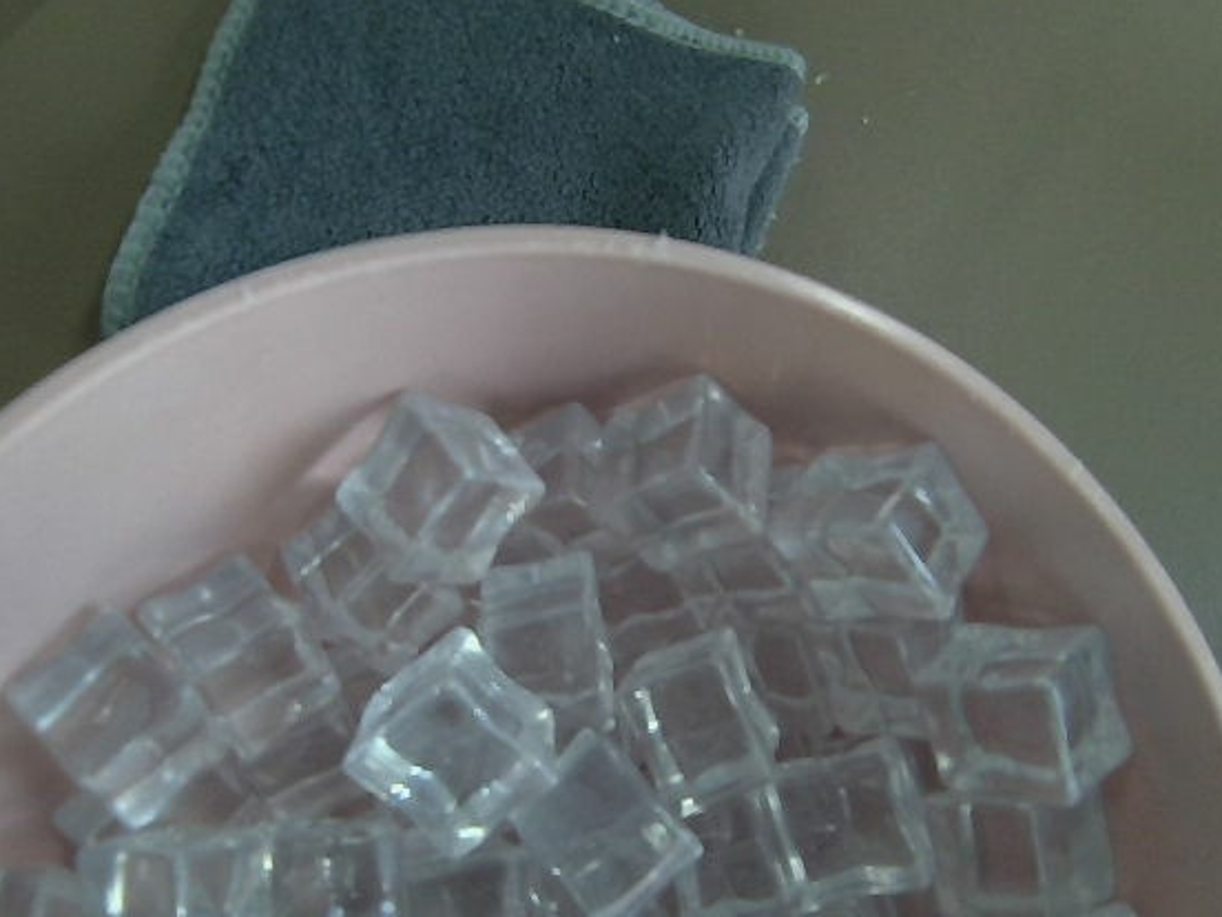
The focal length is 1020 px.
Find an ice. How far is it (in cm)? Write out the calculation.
Location: (452, 738)
Edges: (389, 682), (516, 806)
Size in the image = sqrt((516 - 389)^2 + (806 - 682)^2) = 177 px
True size ≈ 2.9 cm
Distance from the camera = focal length * true size / size in the image = 1020 * 2.9 / 177 = 16.7 cm
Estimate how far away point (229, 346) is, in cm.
12.8
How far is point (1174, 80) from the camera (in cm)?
28.6
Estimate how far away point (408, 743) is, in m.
0.168
